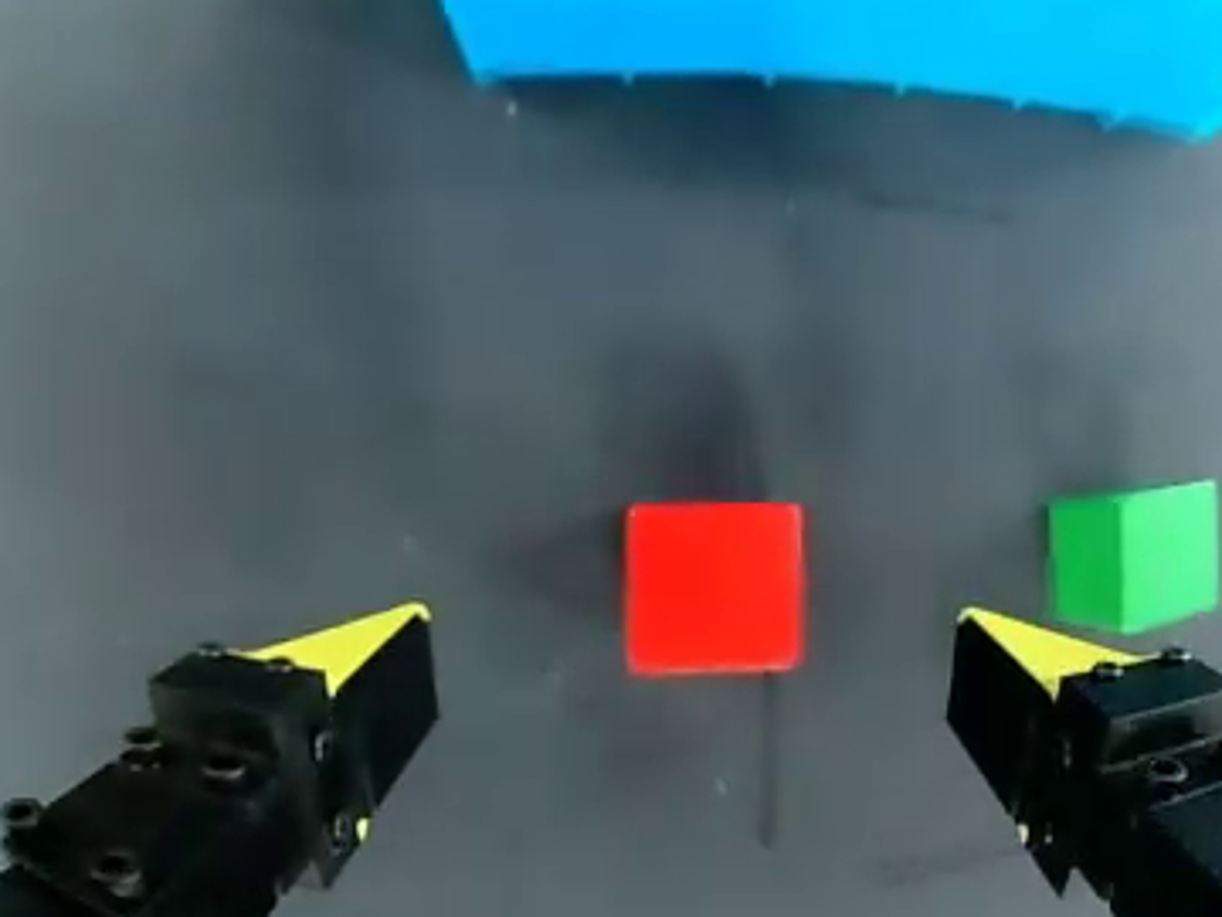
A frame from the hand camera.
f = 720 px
### After a horizontal flip of the picture, would the green cube near 1135,555 sit further to the right or left than the red cube near 714,589?
[A] right
[B] left
[B] left

### If I'm looking into the lens and want the green cube near 1135,555 moved next to the red cube near 714,589, do I move it to my right or left?
[A] right
[B] left
[A] right

